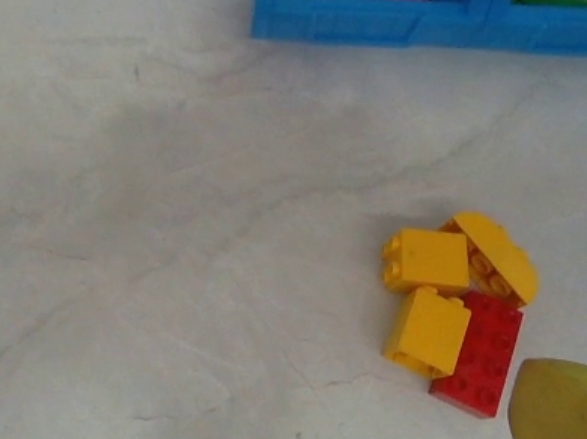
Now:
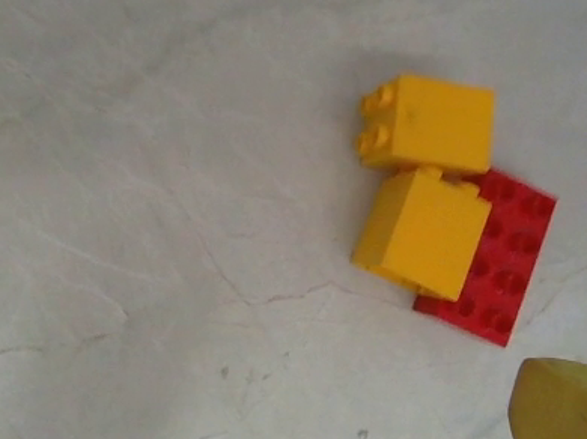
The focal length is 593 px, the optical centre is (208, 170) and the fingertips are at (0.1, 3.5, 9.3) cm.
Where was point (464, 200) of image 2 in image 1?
[453, 307]
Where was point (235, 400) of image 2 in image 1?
out of view
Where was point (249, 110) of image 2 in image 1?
[304, 257]
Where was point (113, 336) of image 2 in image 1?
[221, 409]
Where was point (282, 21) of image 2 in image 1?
[322, 200]
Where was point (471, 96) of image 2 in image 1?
[449, 240]
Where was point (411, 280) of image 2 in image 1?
[420, 361]
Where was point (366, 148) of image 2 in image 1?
[387, 278]
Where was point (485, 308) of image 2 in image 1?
[477, 387]
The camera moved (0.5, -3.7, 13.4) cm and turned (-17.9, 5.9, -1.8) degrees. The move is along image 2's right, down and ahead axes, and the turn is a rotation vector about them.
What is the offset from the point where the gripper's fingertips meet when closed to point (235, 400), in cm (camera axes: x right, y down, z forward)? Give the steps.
Match in image 1: out of view, so can't triangulate
Depth by eye ≈ 22.8 cm
Right of the camera = (x − centre x) × depth / focal length = (235 − 208) × 22.8 / 593 = 1.0 cm
Down from the camera = (y − centre y) × depth / focal length = (400 − 170) × 22.8 / 593 = 8.8 cm
From the fingertips = (right, down, depth) − fingertips = (1.0, 8.8, 22.8) − (0.1, 3.5, 9.3) = (0.9, 5.3, 13.5) cm
If I closed now, would that point be between the fingertips? no
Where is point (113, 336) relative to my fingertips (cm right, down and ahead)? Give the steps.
Match in image 1: (221, 409)
Lens distortion: small
Corrected for the turn = (221, 409) rotated by (17.9, -5.9, 1.8) degrees = (156, 212)
Parallax in y = 212 − 336 = -124 px
Pixels from centre = 212 − 170 = 42 px
Depth = (focal length × move down − pixels from centre × move ahead) / parallax = (593 × (-3.7) − 42 × 13.4) / (-124) = (-2194.1 − 562.8) / (-124) = -2756.9 / (-124) = 22.2 cm
Right of the camera = (x − centre x) × depth / focal length = (113 − 208) × 22.2 / 593 = -3.6 cm
Down from the camera = (y − centre y) × depth / focal length = (336 − 170) × 22.2 / 593 = 6.2 cm
From the fingertips = (right, down, depth) − fingertips = (-3.6, 6.2, 22.2) − (0.1, 3.5, 9.3) = (-3.7, 2.7, 12.9) cm
If I closed now, would that point be between the fingertips? no
